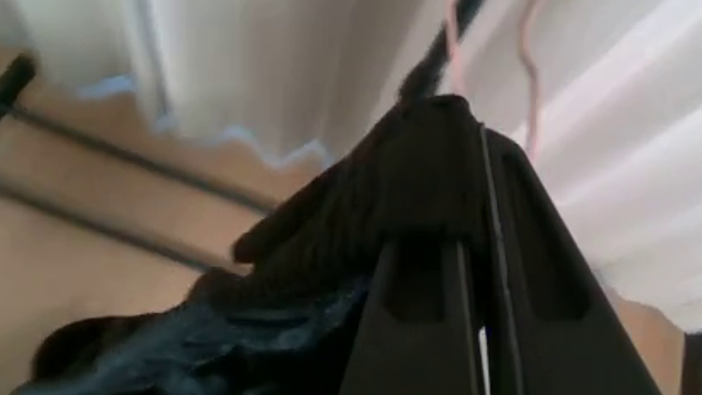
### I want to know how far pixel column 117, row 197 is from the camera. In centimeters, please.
126.9

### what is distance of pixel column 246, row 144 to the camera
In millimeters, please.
1381

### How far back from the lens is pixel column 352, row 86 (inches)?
39.9

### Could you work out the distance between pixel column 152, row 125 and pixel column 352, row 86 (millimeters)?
557

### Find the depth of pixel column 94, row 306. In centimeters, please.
118.4

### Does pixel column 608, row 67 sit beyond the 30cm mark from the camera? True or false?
true

